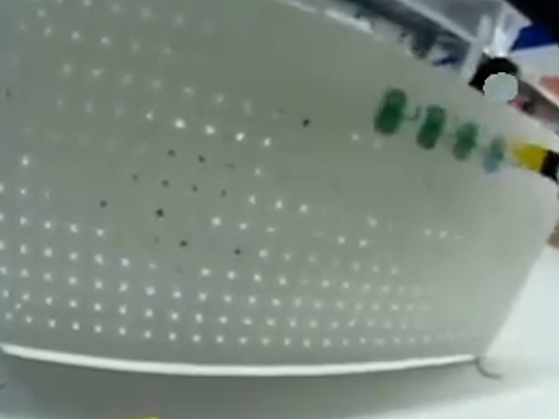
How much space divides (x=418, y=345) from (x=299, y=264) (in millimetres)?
239

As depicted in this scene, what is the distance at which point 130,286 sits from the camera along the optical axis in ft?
1.148

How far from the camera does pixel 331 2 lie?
2529 millimetres

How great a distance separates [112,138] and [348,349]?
35.4 centimetres

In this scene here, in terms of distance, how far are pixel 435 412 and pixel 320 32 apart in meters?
0.447

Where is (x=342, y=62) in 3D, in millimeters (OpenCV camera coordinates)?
(49, -127, 321)

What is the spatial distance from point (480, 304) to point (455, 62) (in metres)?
2.920

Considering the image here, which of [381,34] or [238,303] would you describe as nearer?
[238,303]

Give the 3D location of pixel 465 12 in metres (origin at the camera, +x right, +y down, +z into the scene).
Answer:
(1.404, -1.669, 2.693)

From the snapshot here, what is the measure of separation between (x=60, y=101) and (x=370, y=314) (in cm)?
39.3

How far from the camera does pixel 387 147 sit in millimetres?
365

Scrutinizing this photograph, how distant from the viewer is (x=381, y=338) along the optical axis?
467 mm

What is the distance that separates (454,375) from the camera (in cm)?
50.3

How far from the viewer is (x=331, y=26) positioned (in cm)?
30.6

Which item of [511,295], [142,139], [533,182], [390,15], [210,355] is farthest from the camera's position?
[390,15]

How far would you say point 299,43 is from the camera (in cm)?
30.6

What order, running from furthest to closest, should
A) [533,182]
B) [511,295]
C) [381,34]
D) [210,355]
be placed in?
[381,34] → [511,295] → [533,182] → [210,355]

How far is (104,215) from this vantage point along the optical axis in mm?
320

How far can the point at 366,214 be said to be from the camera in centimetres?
38.9

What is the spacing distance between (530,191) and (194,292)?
16.89 inches

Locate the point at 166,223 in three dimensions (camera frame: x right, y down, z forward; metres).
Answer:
(-0.100, 0.011, 0.337)

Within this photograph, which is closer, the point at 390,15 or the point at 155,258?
the point at 155,258
